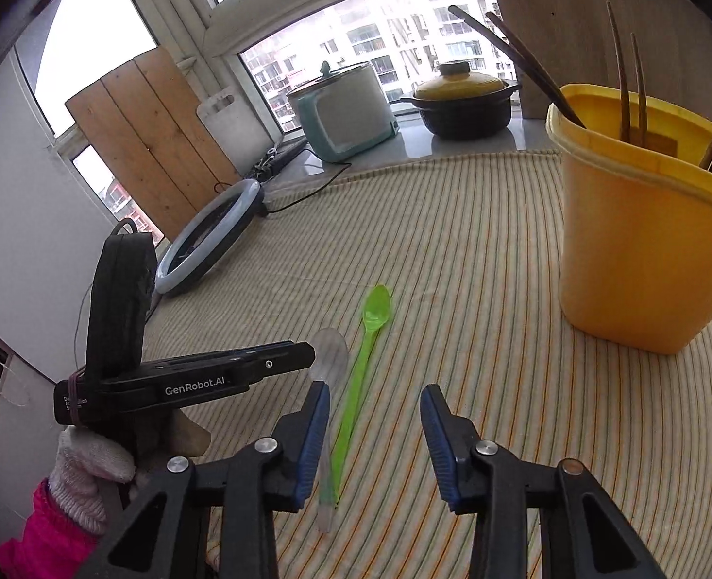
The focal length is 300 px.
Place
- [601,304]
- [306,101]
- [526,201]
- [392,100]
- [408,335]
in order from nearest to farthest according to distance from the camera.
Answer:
[601,304]
[408,335]
[526,201]
[306,101]
[392,100]

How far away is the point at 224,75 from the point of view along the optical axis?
0.560 meters

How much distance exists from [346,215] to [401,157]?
0.156 m

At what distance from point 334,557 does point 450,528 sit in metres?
0.076

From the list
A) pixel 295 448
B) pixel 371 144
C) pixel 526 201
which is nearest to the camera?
pixel 295 448

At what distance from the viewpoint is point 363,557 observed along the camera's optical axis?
126 mm

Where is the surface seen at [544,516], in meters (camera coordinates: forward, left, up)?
(0.053, -0.053, -0.063)

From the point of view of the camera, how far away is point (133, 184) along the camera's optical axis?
0.436m

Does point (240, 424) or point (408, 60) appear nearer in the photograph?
point (240, 424)

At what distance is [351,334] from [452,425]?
0.534 ft

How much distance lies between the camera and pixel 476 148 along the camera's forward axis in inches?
14.76

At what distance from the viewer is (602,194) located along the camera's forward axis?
8.7 centimetres

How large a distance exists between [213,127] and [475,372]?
71.9 centimetres

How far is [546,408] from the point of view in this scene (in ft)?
0.478

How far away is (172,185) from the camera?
511mm

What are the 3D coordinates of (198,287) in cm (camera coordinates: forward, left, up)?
(39.5, 23.0, 0.6)

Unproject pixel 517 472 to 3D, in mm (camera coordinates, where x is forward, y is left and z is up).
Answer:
(58, -42, -47)

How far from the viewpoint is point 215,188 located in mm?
599

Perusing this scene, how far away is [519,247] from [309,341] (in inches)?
7.97

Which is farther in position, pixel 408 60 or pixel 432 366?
pixel 408 60

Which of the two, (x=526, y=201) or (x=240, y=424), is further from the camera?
(x=526, y=201)

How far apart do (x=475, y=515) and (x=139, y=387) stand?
0.192 meters

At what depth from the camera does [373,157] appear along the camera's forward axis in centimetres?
46.5
